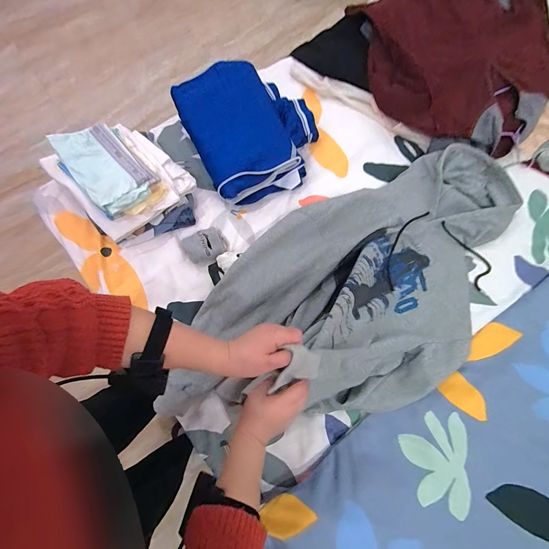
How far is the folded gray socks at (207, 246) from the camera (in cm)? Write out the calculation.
Endpoints: (186, 256), (225, 237)
Physical size ≈ 10.3 cm
Size in pixels = √((225 − 186)² + (256 − 237)²) = 43 px
Focal length ≈ 290 px
Depth = focal length × physical size ÷ size in pixels = 290 × 10.3 ÷ 43 = 69.5 cm
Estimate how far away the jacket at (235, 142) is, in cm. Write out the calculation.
Endpoints: (217, 62), (283, 190)
Physical size ≈ 36.1 cm
Size in pixels = √((283 − 217)² + (190 − 62)²) = 144 px
Depth = focal length × physical size ÷ size in pixels = 290 × 36.1 ÷ 144 = 72.7 cm
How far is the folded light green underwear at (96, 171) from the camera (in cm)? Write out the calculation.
Endpoints: (47, 135), (122, 216)
Physical size ≈ 23.1 cm
Size in pixels = √((122 − 47)² + (216 − 135)²) = 110 px
Depth = focal length × physical size ÷ size in pixels = 290 × 23.1 ÷ 110 = 60.9 cm
